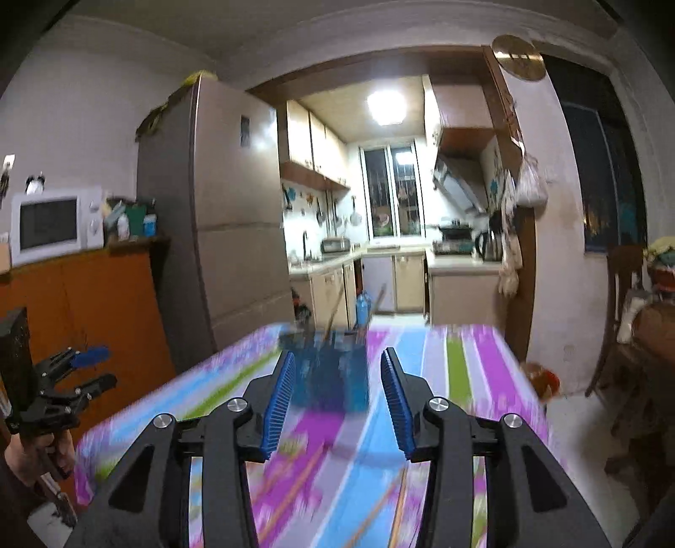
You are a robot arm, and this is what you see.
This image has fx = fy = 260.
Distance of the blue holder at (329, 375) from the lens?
15.3 inches

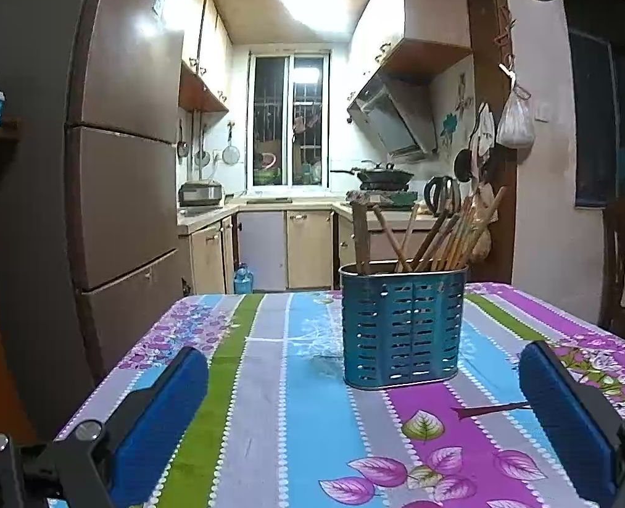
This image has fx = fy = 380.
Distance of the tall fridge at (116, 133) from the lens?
31.2 inches

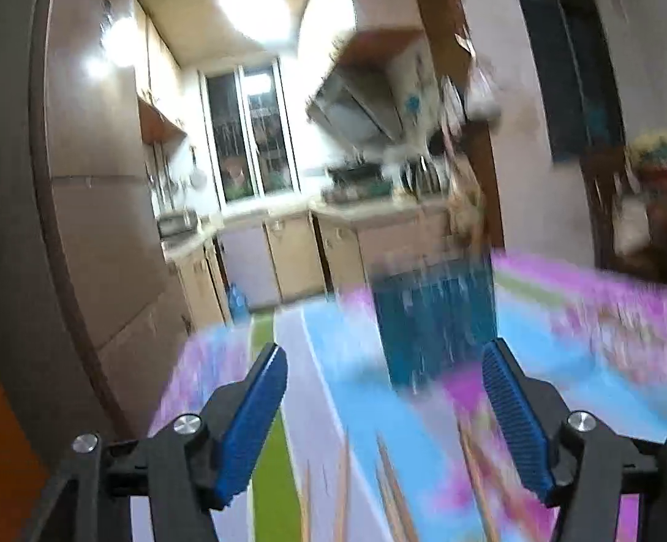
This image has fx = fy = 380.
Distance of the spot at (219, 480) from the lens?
2.7 inches

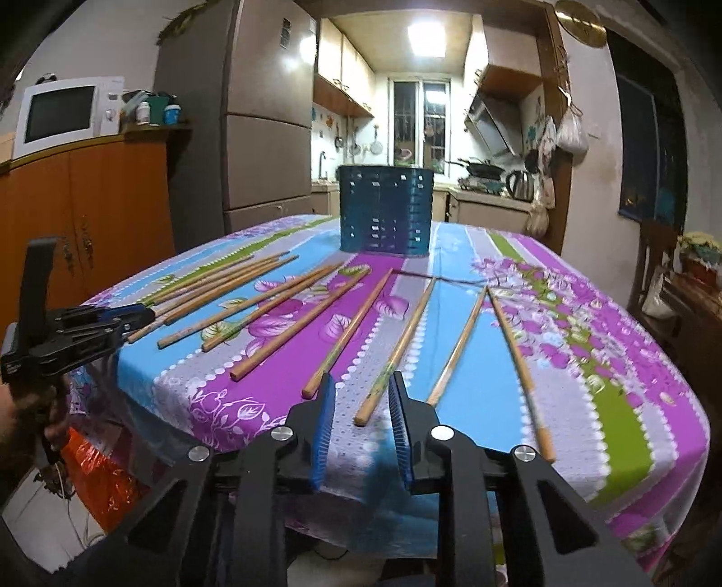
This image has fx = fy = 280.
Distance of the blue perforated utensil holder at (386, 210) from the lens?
15.7 inches

